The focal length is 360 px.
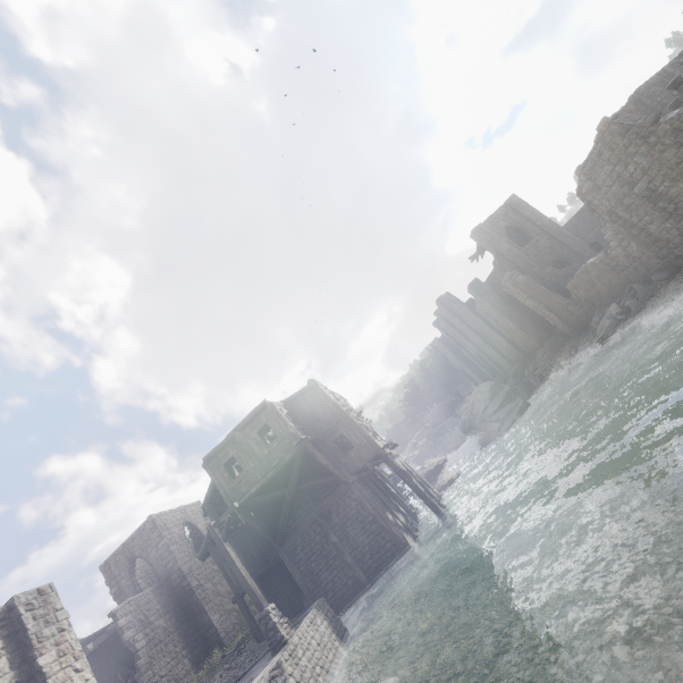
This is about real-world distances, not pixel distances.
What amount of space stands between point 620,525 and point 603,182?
18.0 metres

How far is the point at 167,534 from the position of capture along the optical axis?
92.1 ft

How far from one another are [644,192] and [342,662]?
76.4 ft

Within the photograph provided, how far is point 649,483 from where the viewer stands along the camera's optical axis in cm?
763

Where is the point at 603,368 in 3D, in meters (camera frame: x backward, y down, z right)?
(-18.78, 1.41, 13.59)

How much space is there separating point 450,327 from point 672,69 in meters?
31.5

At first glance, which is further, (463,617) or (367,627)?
(367,627)

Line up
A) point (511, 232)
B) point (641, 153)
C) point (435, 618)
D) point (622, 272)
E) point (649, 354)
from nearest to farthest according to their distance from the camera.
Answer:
1. point (435, 618)
2. point (649, 354)
3. point (641, 153)
4. point (622, 272)
5. point (511, 232)

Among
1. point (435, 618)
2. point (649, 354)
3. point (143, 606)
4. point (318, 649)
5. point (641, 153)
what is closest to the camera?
point (435, 618)

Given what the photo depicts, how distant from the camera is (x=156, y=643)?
74.2ft

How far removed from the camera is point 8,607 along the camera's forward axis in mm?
11180

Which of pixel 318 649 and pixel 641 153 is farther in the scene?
pixel 641 153

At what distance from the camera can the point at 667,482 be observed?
717 cm

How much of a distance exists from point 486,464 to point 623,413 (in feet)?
38.7

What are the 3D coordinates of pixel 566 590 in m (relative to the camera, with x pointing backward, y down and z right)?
(-6.71, 4.67, 4.21)

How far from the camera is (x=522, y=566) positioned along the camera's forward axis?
340 inches

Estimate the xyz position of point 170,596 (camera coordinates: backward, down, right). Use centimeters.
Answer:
(-2585, 1830, -1225)

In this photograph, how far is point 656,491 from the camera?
721cm

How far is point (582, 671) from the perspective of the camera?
4.91m

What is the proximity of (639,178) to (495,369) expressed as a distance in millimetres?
36657

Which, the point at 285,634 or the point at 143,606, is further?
the point at 143,606

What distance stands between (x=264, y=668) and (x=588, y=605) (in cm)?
1023

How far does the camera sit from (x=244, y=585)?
1297 centimetres
